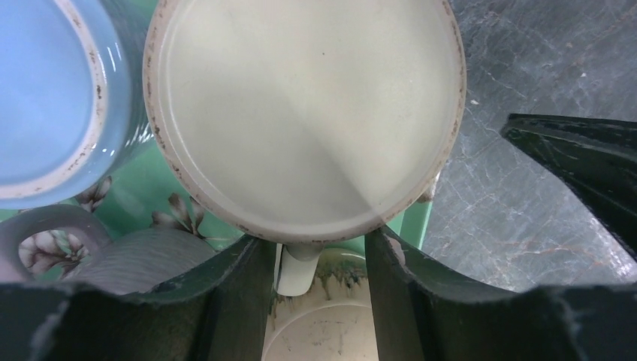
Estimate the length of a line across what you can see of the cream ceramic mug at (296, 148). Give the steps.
True size ≈ 9.4 cm
Edges: (160, 148), (451, 148)
Size in the image = 451 - 160 = 291 px
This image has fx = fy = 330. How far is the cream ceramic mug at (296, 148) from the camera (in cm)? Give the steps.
Depth = focal length · true size / size in the image = 330 · 9.4 / 291 = 10.7 cm
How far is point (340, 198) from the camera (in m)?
0.110
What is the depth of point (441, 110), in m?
0.105
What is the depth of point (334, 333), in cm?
16.2
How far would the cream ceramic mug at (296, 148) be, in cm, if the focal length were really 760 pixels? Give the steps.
Depth = focal length · true size / size in the image = 760 · 9.4 / 291 = 24.5 cm
